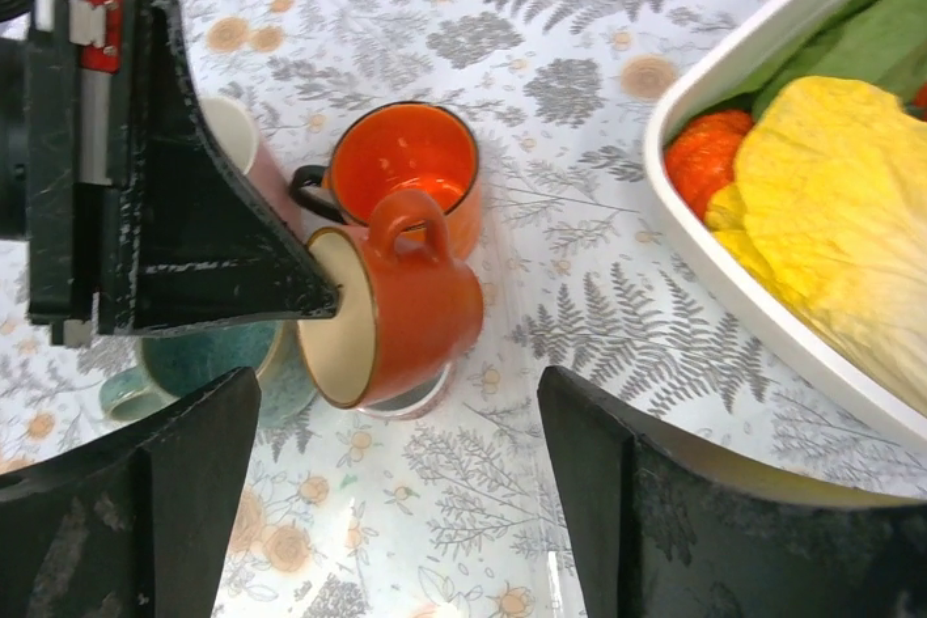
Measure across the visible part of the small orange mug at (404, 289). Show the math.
True span ≈ 7.3 cm
Opposite edges: (300, 341), (462, 261)
Span in pixels = √((462 − 300)² + (341 − 261)²) = 181 px
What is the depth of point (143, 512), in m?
0.085
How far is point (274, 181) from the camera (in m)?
0.347
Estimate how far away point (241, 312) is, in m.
0.203
